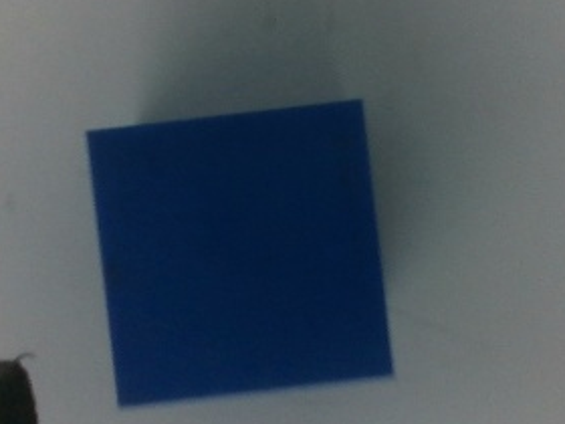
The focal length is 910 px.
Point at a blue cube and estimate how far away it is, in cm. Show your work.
Position in the image: (237, 190)
Edge pixels: (224, 115), (256, 390)
Apparent size = sqrt((256 - 224)**2 + (390 - 115)**2) = 277 px
True size ~ 5.0 cm
Depth = focal length * true size / apparent size = 910 * 5.0 / 277 = 16.4 cm
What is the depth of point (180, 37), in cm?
21.6
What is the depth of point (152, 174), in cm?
16.4
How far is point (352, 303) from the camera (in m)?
0.164
